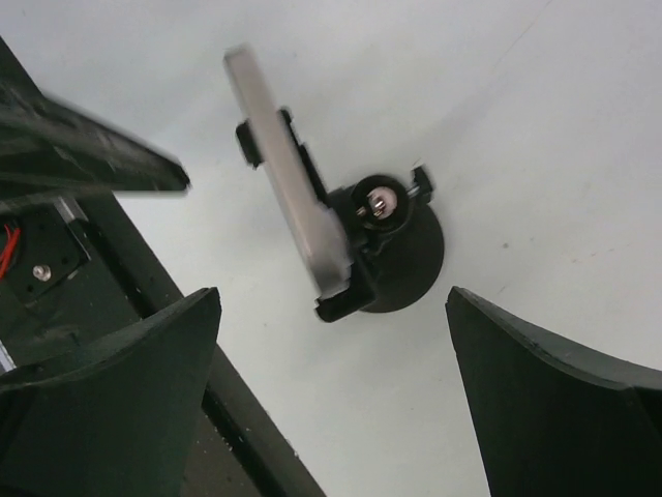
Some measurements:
| pixel (628, 178) depth | 338 millimetres |
| pixel (612, 18) depth | 354 millimetres |
| pixel (74, 155) depth | 106 millimetres |
| pixel (498, 213) depth | 345 millimetres |
| pixel (456, 455) depth | 327 millimetres |
| pixel (447, 170) depth | 353 millimetres |
| line length pixel (612, 18) to pixel (585, 56) | 42 millimetres |
